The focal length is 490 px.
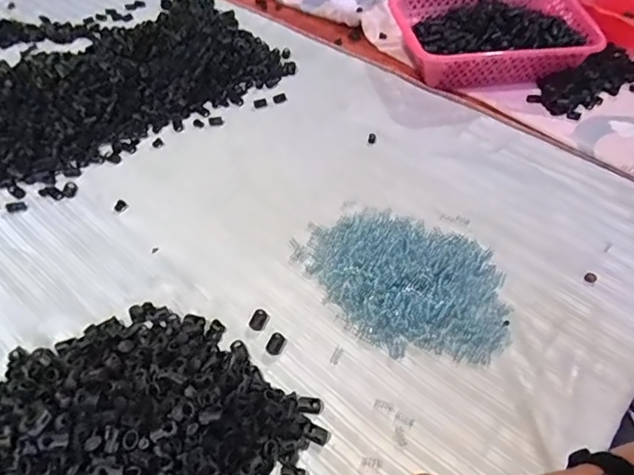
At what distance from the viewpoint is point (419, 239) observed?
54.6 centimetres

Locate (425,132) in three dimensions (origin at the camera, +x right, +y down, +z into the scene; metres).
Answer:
(0.159, -0.153, 0.712)

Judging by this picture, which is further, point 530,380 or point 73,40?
point 73,40

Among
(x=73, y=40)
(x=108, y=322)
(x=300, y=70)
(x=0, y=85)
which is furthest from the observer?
(x=73, y=40)

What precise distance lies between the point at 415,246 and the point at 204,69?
0.448m

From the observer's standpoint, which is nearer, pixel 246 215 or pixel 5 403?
pixel 5 403

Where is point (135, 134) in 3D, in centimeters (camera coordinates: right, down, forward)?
(-24.8, -14.1, 70.7)

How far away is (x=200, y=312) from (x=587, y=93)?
0.670 meters

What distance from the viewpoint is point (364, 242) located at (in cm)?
54.4

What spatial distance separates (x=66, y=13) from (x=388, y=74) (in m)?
0.617

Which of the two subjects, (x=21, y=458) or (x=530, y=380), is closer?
(x=21, y=458)

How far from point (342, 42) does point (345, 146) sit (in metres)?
0.288

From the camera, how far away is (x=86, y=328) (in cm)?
48.3

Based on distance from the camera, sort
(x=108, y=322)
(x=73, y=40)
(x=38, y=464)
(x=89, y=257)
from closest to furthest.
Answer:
(x=38, y=464) < (x=108, y=322) < (x=89, y=257) < (x=73, y=40)

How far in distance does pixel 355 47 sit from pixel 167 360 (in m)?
0.635

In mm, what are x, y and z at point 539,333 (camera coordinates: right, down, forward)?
(224, 97, 480)

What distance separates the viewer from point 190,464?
15.19 inches

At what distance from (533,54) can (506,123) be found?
126mm

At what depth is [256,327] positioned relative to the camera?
493 mm

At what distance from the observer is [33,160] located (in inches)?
25.98

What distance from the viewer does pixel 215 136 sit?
2.322ft

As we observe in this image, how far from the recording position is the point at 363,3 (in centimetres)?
95.3

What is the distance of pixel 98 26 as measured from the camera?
0.924 metres
